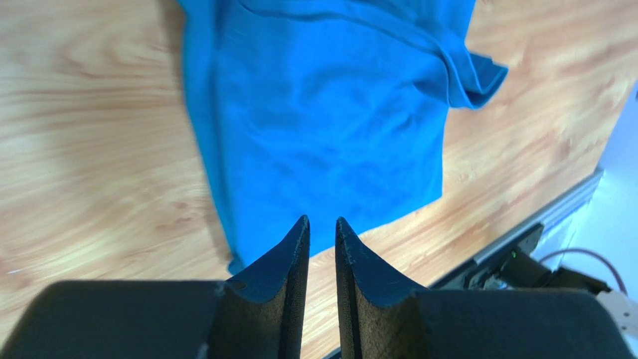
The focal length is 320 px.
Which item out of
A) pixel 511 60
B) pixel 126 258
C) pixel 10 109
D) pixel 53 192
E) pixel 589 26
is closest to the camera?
pixel 10 109

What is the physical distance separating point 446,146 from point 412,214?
0.263ft

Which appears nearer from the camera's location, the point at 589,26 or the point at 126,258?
the point at 126,258

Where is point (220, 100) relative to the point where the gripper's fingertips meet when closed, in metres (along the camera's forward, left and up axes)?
(0.026, 0.055, 0.063)

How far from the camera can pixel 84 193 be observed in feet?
0.559

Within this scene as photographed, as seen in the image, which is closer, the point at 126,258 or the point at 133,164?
the point at 133,164

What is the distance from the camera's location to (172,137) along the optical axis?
0.181 m

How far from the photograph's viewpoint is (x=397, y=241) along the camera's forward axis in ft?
1.174

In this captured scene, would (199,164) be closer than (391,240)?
Yes

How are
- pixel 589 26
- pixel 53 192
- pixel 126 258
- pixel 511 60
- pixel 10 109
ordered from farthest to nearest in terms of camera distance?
pixel 589 26 > pixel 511 60 > pixel 126 258 > pixel 53 192 > pixel 10 109

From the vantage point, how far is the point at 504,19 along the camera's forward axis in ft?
0.927

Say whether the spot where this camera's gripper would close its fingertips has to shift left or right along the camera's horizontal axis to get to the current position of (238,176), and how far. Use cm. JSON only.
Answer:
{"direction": "left", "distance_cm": 5.2}

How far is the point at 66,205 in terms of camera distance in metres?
0.168

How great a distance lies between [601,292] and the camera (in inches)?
16.80

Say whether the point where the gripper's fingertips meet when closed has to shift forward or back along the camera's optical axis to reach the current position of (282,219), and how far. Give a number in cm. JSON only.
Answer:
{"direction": "forward", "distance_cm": 8.1}

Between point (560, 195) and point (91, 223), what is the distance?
0.698m

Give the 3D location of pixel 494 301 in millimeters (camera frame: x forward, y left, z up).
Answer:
(32, -17, -12)

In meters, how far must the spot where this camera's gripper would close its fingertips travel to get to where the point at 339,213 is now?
0.111

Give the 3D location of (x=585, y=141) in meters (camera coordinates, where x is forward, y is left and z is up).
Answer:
(0.525, -0.430, 0.067)

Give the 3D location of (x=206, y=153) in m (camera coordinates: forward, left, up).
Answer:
(0.190, 0.069, 0.017)

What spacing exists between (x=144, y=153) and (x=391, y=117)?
6.63 inches

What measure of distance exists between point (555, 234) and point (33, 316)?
82.1 cm

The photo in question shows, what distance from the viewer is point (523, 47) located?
316mm

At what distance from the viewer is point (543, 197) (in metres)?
0.540

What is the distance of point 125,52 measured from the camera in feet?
0.497

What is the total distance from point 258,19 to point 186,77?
0.159 feet

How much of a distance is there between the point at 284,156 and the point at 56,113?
0.119 meters
